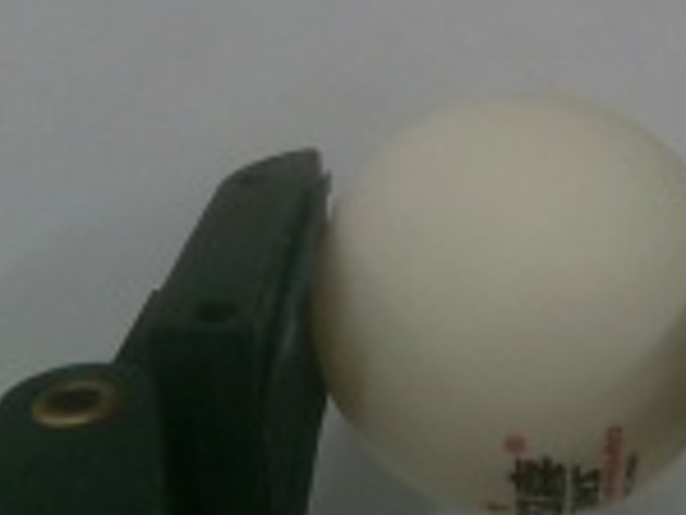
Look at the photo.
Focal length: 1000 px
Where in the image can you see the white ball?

(517, 301)

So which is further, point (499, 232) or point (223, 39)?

point (223, 39)

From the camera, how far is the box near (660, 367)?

no box in view

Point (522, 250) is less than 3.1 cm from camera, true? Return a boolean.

false

